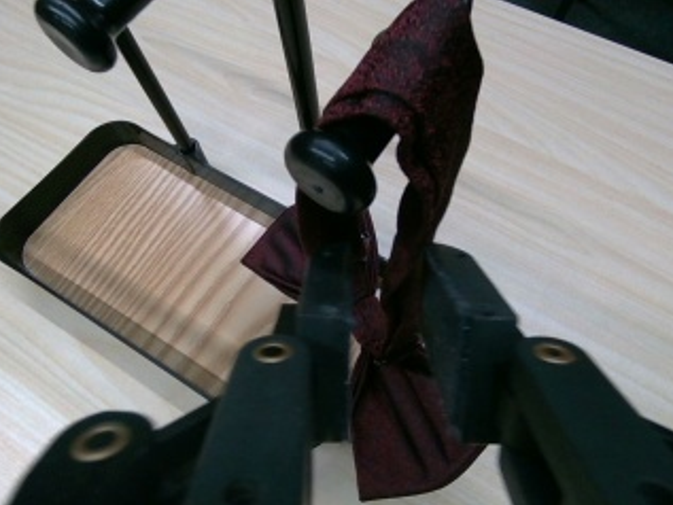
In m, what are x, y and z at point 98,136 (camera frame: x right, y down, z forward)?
(-0.138, -0.067, 0.270)

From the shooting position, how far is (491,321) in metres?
0.072

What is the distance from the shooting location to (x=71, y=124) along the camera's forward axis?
30.6 centimetres

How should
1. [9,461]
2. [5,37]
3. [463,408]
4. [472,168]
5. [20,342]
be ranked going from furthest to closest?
[5,37]
[472,168]
[20,342]
[9,461]
[463,408]

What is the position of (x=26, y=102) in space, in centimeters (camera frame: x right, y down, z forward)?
(-20.9, -10.1, 31.5)

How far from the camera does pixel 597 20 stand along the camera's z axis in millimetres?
1217

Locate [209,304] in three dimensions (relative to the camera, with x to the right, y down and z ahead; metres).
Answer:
(-0.067, 0.028, 0.245)

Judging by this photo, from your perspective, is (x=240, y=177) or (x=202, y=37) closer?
(x=240, y=177)

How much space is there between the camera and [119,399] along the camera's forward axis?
0.233 metres

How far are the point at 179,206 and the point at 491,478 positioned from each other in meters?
0.218

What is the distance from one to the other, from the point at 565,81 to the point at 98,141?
307 mm

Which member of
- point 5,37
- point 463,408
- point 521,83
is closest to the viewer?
point 463,408

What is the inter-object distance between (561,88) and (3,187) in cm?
36.9

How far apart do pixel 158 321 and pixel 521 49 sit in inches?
11.93

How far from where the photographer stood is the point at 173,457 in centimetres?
6.4

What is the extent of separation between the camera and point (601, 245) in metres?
0.264

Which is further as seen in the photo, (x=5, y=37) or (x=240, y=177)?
(x=5, y=37)

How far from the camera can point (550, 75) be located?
31.9cm

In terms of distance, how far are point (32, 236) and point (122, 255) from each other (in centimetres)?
5.3

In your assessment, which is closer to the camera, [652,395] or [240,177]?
[652,395]

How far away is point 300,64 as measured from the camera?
134 mm

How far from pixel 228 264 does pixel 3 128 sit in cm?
19.0

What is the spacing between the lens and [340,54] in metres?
0.328
